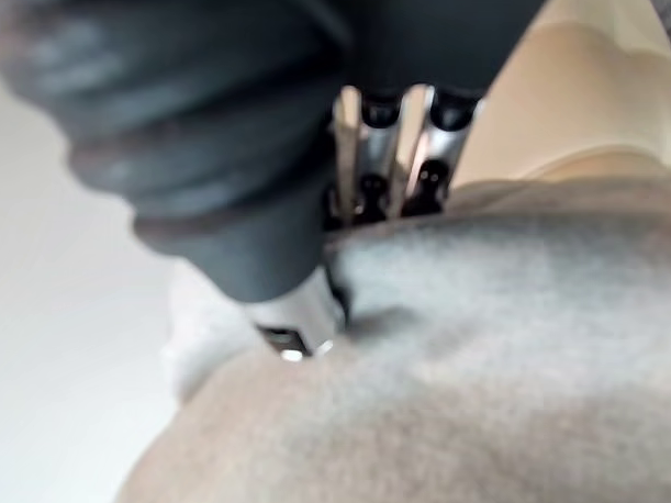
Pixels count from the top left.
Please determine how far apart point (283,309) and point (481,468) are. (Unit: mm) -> 54 mm
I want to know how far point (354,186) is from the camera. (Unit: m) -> 0.105 m
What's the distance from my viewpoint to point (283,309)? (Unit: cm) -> 7.4 cm
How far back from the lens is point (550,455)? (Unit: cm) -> 7.1 cm
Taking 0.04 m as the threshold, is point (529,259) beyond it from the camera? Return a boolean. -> true
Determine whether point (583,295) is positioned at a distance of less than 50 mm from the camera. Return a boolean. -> false
